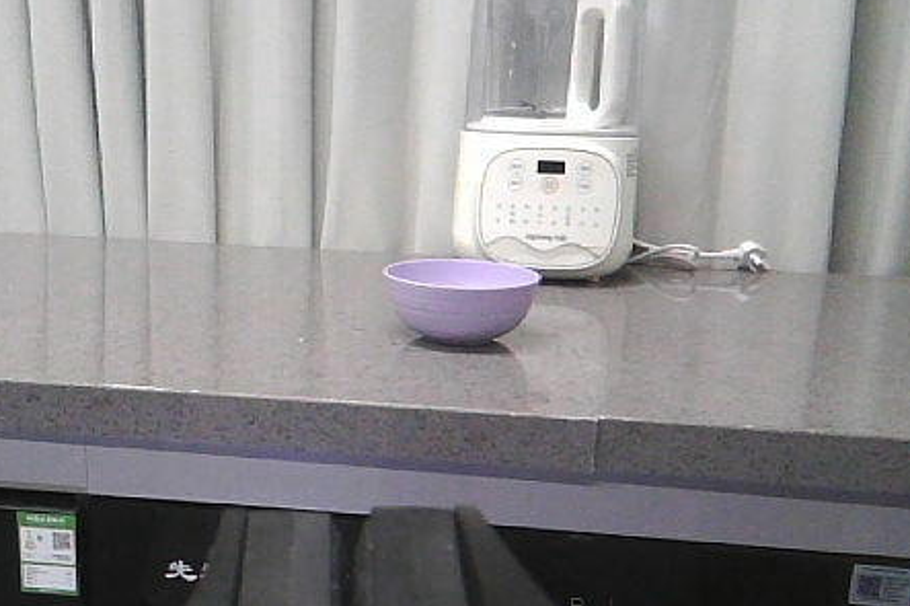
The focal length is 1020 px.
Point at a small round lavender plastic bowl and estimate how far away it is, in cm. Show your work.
Position in the image: (463, 296)
Opposite edges: (393, 301), (533, 301)
Span in pixels = 533 - 393 = 140 px
True span ≈ 11.5 cm
Depth = focal length × true span / span in pixels = 1020 × 11.5 / 140 = 83.8 cm
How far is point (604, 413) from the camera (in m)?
0.69
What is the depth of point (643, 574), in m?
0.72
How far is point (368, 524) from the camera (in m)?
0.11
